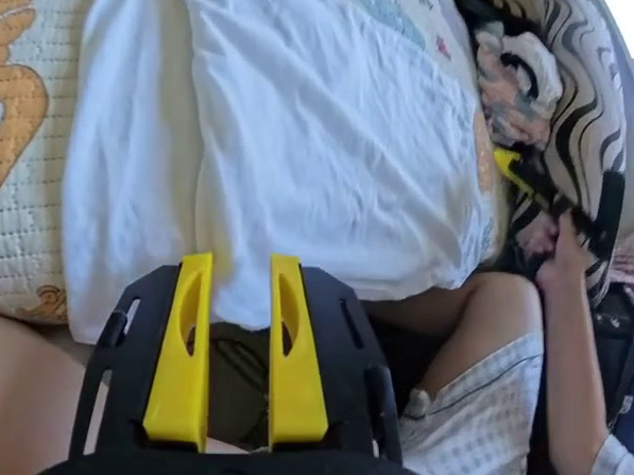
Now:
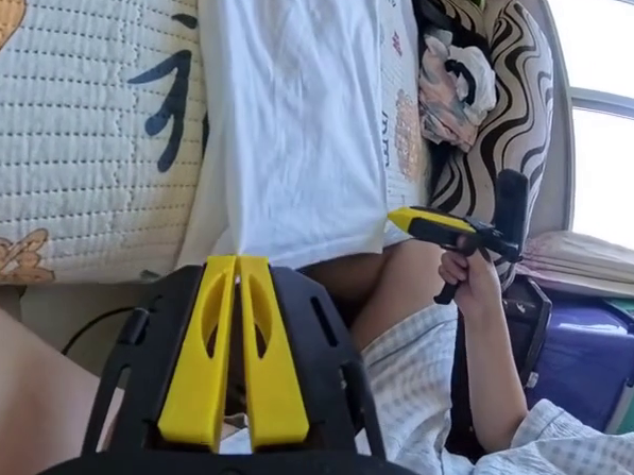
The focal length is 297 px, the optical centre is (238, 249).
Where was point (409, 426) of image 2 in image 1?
[477, 474]
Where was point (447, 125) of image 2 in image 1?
[516, 125]
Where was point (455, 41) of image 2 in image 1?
[506, 32]
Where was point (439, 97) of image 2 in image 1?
[501, 95]
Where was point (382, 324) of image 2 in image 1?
[464, 362]
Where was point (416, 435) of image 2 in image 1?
out of view
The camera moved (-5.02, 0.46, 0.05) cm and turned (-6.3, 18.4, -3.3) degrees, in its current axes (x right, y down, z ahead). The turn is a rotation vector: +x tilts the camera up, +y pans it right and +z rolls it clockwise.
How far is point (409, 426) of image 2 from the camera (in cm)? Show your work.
In image 1: (477, 474)
Lens distortion: too large to triangulate
Estimated depth ~ 33.2 cm
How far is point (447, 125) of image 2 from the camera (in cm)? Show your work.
In image 1: (516, 125)
Lens distortion: too large to triangulate
Estimated depth ~ 58.1 cm
